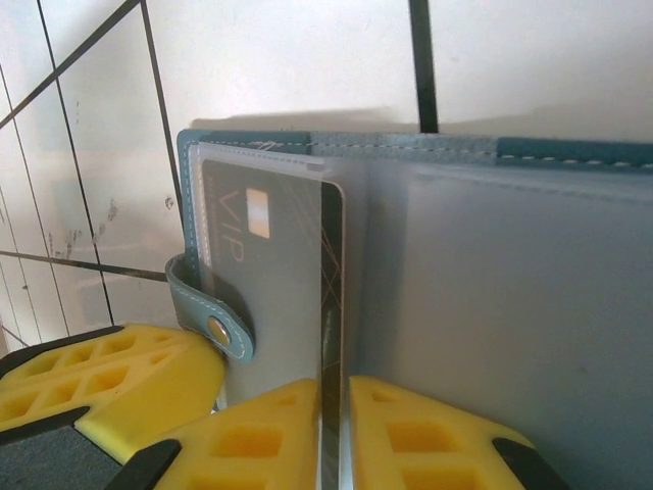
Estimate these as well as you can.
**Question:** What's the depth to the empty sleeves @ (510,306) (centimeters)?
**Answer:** 6.0

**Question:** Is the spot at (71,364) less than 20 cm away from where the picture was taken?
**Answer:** yes

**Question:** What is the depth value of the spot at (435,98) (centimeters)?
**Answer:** 7.5

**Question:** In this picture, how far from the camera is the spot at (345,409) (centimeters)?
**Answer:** 9.2

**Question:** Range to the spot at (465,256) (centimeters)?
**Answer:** 6.4

